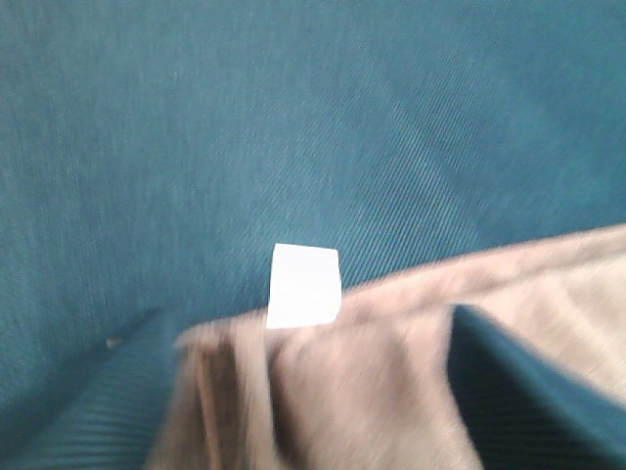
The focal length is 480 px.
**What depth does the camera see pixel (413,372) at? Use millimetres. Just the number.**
186

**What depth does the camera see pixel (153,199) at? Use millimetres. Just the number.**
203

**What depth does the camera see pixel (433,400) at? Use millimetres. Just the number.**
182

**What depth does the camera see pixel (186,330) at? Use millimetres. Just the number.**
179

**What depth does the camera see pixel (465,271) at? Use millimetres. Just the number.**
224

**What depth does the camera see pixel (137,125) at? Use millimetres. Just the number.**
216

